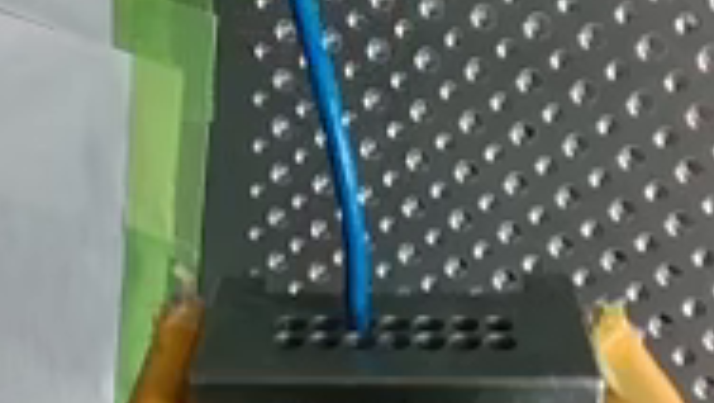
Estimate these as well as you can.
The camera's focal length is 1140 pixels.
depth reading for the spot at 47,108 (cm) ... 52
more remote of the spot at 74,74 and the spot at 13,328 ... spot at 13,328
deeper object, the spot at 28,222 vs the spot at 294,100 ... spot at 28,222
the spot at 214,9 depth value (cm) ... 45
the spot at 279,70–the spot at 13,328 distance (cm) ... 23
